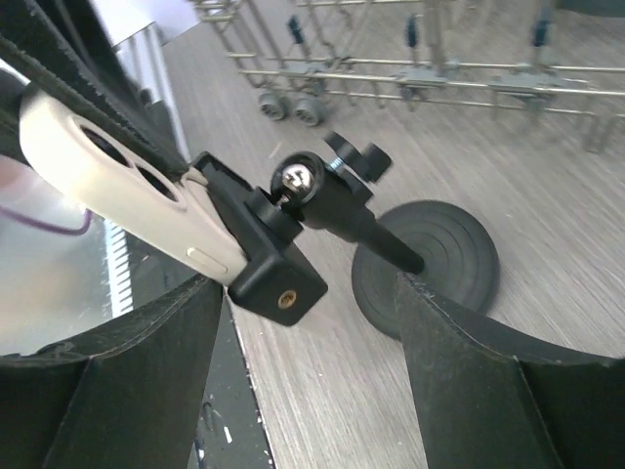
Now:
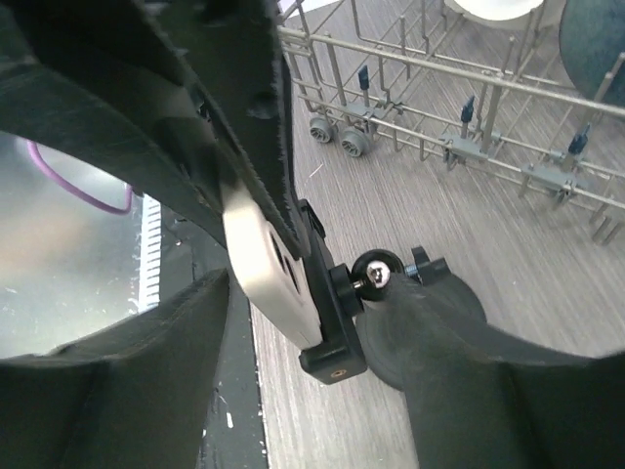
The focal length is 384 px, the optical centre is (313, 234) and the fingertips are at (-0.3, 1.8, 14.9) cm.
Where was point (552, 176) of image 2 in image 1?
[521, 81]
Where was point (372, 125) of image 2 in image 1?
[319, 82]
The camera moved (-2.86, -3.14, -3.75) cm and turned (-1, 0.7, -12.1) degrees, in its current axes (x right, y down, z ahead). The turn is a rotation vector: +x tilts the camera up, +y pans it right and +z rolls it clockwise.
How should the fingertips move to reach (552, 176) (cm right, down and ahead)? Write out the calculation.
Same point in image 1: (521, 81)
Lens distortion: small
With the camera's turn undone = (521, 81) rotated by (1, -0.7, 12.1) degrees = (544, 121)
Parallax in y = 121 - 176 = -55 px
Pixels from centre = 121 - 234 = -113 px
Depth = (focal length × move down - pixels from centre × move ahead) / parallax = (384 × (-3.14) - (-113) × (-3.75)) / (-55) = (-1205.76 - 423.75) / (-55) = -1629.51 / (-55) = 29.6 cm
Right of the camera ≈ 18.6 cm
Down from the camera ≈ -4.5 cm
From the fingertips = (right, down, depth) - fingertips = (18.6, -4.5, 29.6) - (-0.3, 1.8, 14.9) = (18.9, -6.3, 14.7) cm
If I closed now, would that point be between the fingertips? no
